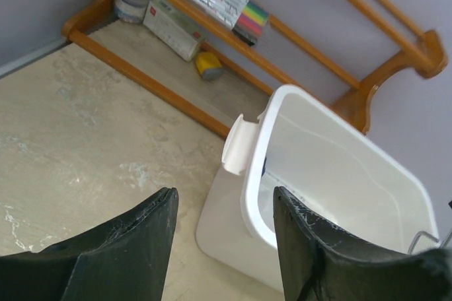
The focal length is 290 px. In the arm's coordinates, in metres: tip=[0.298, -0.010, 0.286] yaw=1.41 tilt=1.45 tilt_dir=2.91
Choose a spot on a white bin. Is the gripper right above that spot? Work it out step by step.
White bin: at (349, 181)
Spot straight below the gripper: (110, 270)
Offset right in the picture ≈ 0.339 m
Offset up in the picture ≈ 0.161 m
Picture right, in the arm's axes = (cos(yaw), sin(yaw)) = (cos(1.41), sin(1.41)) = (0.160, 0.987)
Picture up, in the arm's axes = (-sin(yaw), cos(yaw)) = (-0.987, 0.160)
Move = offset right × picture right + offset up × picture up = 0.339 × (0.160, 0.987) + 0.161 × (-0.987, 0.160) = (-0.105, 0.360) m
Goal = tip + move = (0.298, -0.010) + (-0.105, 0.360) = (0.193, 0.350) m
Distance to move = √((-0.105)² + 0.360²) = 0.375 m
Lined up (within 0.02 m)? 0.375 ≥ 0.02, so no
